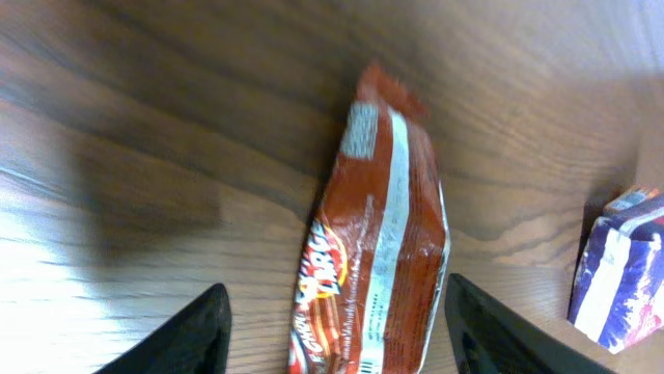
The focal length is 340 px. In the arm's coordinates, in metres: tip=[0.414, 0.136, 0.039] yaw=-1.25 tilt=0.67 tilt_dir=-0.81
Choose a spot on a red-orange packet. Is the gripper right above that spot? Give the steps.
Red-orange packet: at (377, 248)
Where the gripper would land: (261, 259)
Gap right in the image ≈ 0.032 m
Gap up in the image ≈ 0.007 m
Image right, in the arm's axes = (cos(yaw), sin(yaw)) = (cos(-1.25), sin(-1.25)) = (0.315, -0.949)
Image up, in the arm's axes = (-sin(yaw), cos(yaw)) = (0.949, 0.315)
Move = gap right × image right + gap up × image up = 0.032 × (0.315, -0.949) + 0.007 × (0.949, 0.315) = (0.017, -0.028) m
Target = tip + move = (0.414, 0.136) + (0.017, -0.028) = (0.431, 0.108) m
Length of the move = √(0.017² + (-0.028)²) = 0.033 m
Lined up (within 0.02 m)? 0.033 ≥ 0.02, so no
